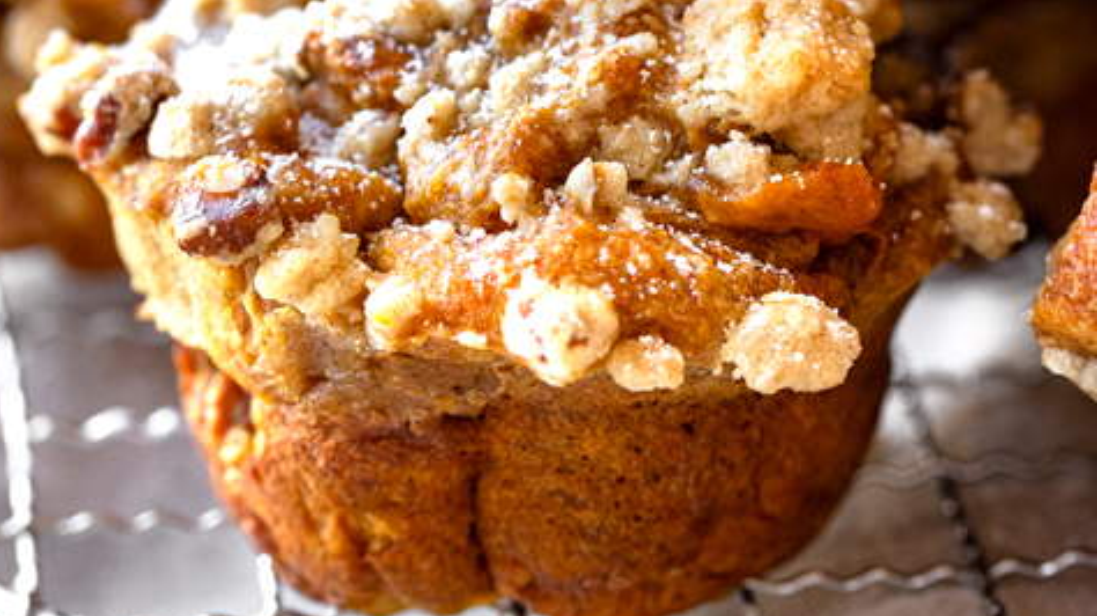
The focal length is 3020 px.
**please estimate depth for the muffin at (517, 237)
Measure in cm. Round it. Say it as you would aloud.**
twenty-five centimetres

